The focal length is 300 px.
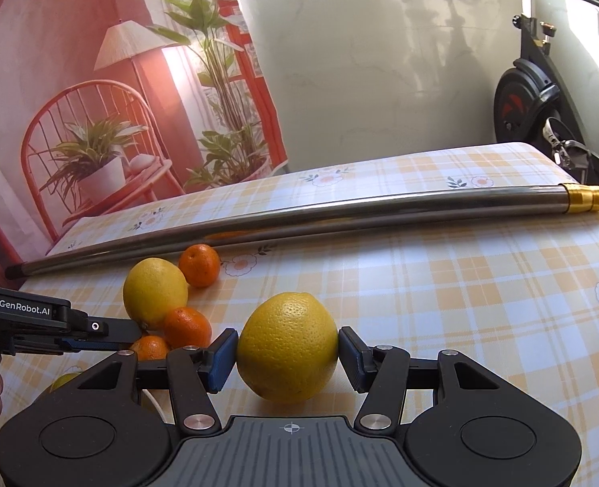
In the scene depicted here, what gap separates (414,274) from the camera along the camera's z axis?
21.3 cm

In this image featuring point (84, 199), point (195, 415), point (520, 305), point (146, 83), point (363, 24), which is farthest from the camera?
point (363, 24)

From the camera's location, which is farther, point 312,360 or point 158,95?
point 158,95

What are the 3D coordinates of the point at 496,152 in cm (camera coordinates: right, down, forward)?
(27.8, -13.2, 34.2)

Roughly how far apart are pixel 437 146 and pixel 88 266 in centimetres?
139.4

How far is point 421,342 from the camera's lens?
168 millimetres

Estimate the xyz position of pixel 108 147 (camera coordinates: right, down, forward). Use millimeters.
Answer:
(-513, -271, 664)

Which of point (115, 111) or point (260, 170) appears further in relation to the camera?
point (260, 170)

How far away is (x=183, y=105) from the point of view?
2.685ft

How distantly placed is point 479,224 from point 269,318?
0.212 meters

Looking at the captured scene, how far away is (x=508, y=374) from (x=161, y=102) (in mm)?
961

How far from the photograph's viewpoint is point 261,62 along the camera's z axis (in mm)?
1039

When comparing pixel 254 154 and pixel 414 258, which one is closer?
pixel 414 258

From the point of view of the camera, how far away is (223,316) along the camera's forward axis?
0.750 ft

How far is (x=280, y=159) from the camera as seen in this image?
121.3 centimetres

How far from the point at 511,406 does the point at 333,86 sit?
1.317m

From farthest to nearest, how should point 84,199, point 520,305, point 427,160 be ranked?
point 84,199 → point 427,160 → point 520,305

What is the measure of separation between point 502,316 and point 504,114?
1141mm

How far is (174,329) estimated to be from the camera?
192 mm

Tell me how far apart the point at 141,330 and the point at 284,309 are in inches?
5.79

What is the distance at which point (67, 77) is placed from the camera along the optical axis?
1.662ft

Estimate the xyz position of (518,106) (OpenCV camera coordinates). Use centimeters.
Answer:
(78.6, -50.6, 77.8)

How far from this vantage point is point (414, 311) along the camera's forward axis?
18.8 cm
